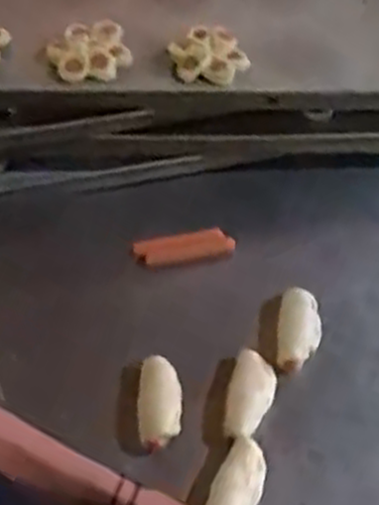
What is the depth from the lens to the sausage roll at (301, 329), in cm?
78.5
